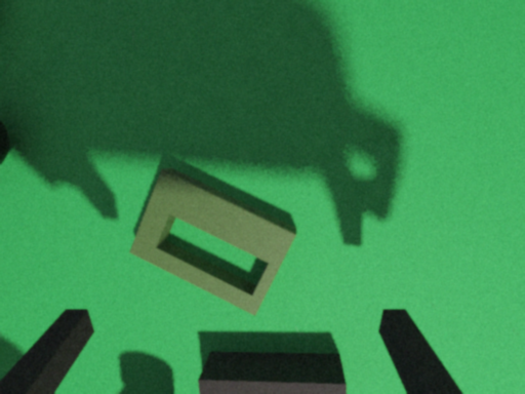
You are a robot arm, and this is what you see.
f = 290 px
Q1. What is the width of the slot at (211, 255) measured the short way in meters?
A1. Around 0.019 m.

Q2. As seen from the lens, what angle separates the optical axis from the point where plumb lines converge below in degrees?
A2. Around 11 deg.

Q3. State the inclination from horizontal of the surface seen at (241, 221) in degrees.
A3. Around 0 deg.

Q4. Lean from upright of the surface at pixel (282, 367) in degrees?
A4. Around 0 deg.

